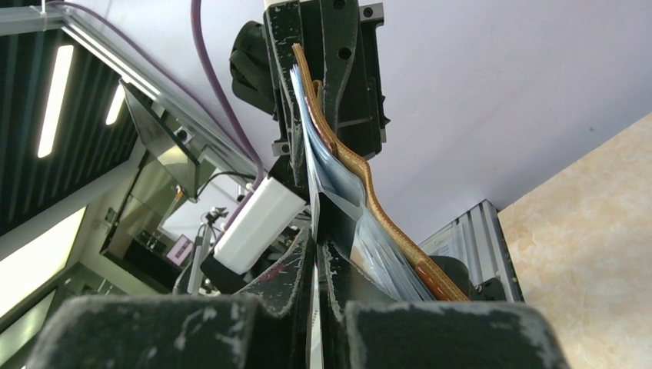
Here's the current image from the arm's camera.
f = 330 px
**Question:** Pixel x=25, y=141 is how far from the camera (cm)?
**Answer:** 271.2 centimetres.

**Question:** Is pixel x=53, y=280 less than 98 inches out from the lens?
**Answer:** No.

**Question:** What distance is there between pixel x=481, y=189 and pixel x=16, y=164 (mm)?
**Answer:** 3647 millimetres.

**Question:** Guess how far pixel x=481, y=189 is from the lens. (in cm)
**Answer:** 67.1 centimetres.

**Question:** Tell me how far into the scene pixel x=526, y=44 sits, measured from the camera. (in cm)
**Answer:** 52.3 centimetres.

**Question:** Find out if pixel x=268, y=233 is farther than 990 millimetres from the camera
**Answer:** No.

